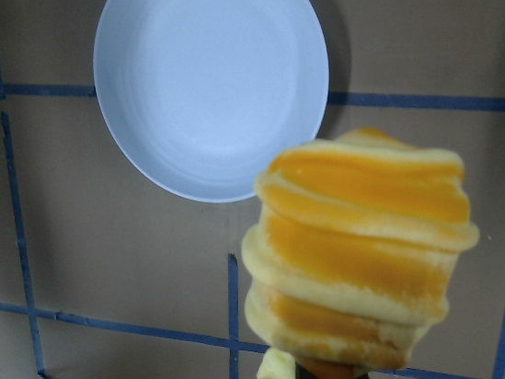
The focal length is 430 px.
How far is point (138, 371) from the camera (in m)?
0.441
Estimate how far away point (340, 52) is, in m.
0.318
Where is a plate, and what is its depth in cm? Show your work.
Position in the image: (212, 85)
Edges: (98, 100), (326, 100)
Apparent size = 326 − 98 = 228 px
Actual size ≈ 18.0 cm
Depth = focal length × actual size / apparent size = 430 × 18.0 / 228 = 33.9 cm
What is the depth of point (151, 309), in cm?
41.8
